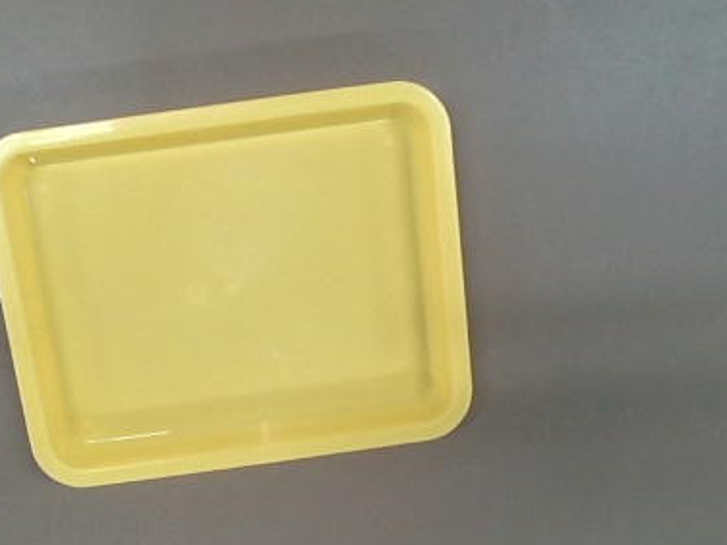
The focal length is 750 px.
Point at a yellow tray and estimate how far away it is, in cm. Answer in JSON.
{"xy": [231, 285], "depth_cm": 56.6}
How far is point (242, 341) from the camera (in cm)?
57.4
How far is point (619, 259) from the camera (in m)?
0.570
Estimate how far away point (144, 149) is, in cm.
54.6
